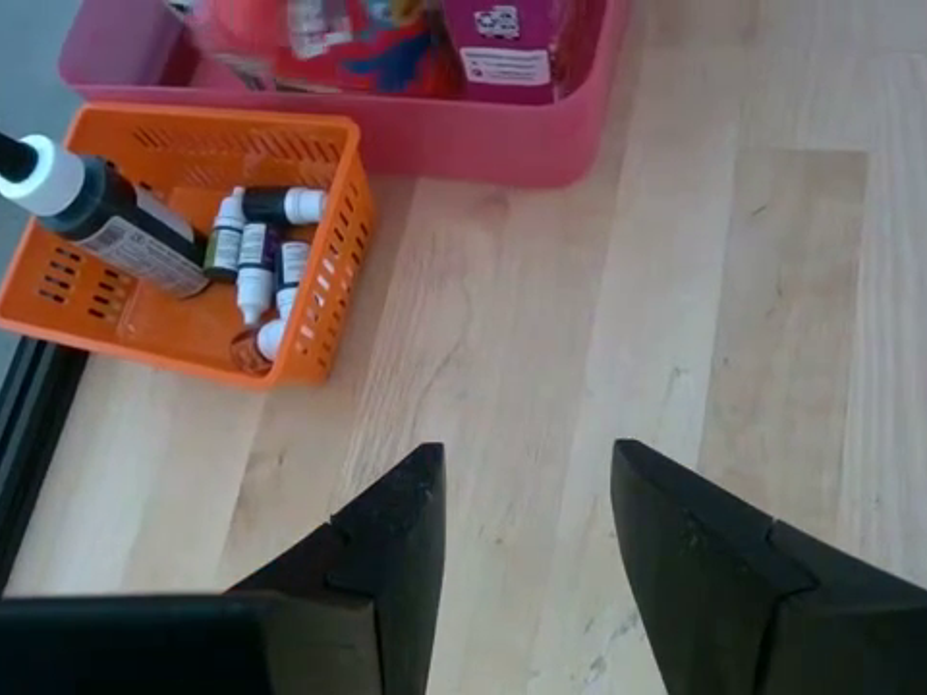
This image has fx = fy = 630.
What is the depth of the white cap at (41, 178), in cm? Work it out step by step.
Actual size: about 2.6 cm
Edges: (23, 207), (63, 147)
Apparent size = sqrt((63 - 23)^2 + (207 - 147)^2) = 72 px
Depth = focal length * actual size / apparent size = 630 * 2.6 / 72 = 22.8 cm
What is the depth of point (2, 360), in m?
1.478
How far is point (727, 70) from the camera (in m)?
0.269
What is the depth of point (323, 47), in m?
0.256
